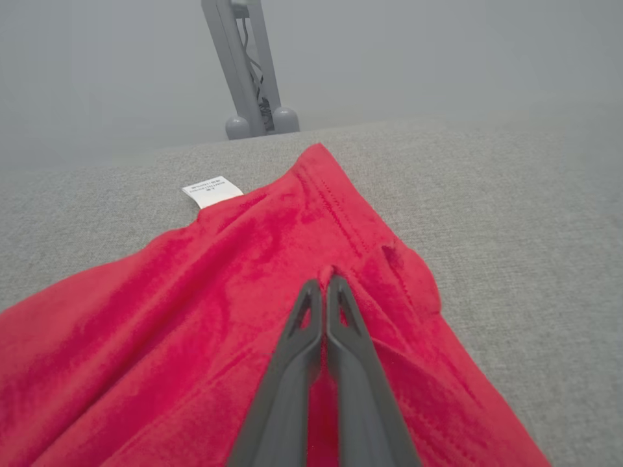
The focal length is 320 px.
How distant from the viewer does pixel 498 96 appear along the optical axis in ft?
1.668

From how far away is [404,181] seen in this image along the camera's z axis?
7.55 inches

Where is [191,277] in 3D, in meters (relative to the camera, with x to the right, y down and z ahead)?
(-0.050, 0.019, 0.137)

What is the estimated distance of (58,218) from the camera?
0.202 metres

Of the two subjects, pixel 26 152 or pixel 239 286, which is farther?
pixel 26 152

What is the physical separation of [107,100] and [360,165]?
460mm

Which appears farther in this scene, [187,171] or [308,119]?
[308,119]

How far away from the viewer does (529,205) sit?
168mm

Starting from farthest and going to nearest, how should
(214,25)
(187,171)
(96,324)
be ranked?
(214,25)
(187,171)
(96,324)

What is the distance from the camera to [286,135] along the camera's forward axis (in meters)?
0.253

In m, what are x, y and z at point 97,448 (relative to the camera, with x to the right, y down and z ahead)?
(-0.066, 0.067, 0.098)

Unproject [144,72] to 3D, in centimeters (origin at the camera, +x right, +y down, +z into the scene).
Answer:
(-23.6, -22.8, 45.5)

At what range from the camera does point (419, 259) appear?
141 mm

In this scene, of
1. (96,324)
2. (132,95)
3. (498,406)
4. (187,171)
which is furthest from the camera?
(132,95)

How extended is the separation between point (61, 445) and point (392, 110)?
545mm

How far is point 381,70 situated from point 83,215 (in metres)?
0.434

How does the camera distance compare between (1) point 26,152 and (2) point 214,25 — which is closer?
(2) point 214,25

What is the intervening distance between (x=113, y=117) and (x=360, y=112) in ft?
1.279

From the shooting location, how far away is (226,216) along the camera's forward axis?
0.165 m

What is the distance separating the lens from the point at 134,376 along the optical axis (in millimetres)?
114

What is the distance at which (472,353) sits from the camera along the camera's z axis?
0.118m

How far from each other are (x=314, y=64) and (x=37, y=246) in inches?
16.24

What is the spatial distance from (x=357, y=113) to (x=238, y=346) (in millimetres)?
485
